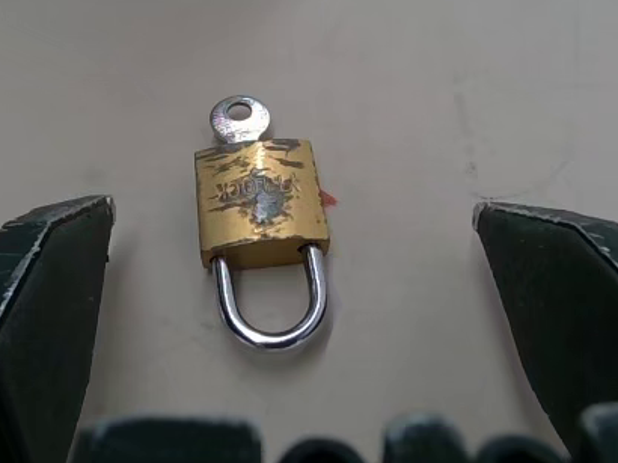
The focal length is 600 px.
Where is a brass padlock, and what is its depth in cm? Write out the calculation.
Pixel: (263, 219)
Edge pixels: (199, 227), (325, 218)
Apparent span = √((325 − 199)² + (227 − 218)²) = 126 px
True span ≈ 2.3 cm
Depth = focal length × true span ÷ apparent span = 600 × 2.3 ÷ 126 = 11.0 cm
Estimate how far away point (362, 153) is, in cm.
12.6
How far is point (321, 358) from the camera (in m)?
0.10
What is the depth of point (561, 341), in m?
0.08
